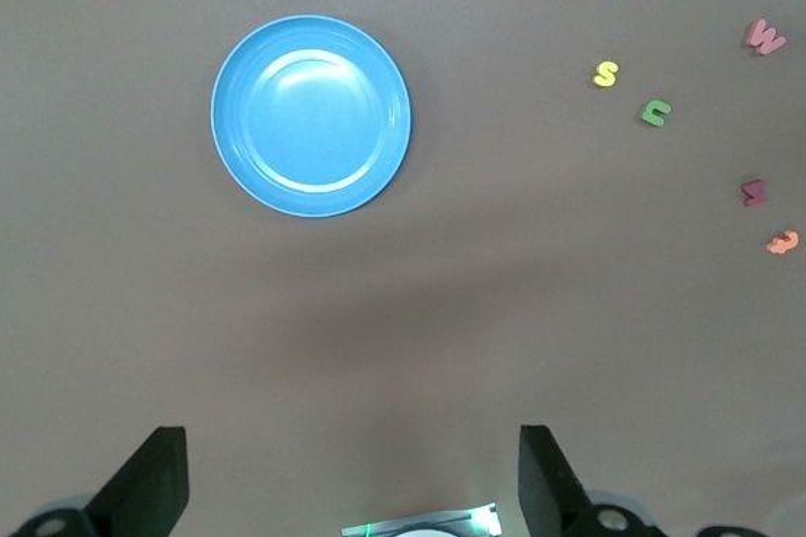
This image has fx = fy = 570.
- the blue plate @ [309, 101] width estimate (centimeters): 19.5
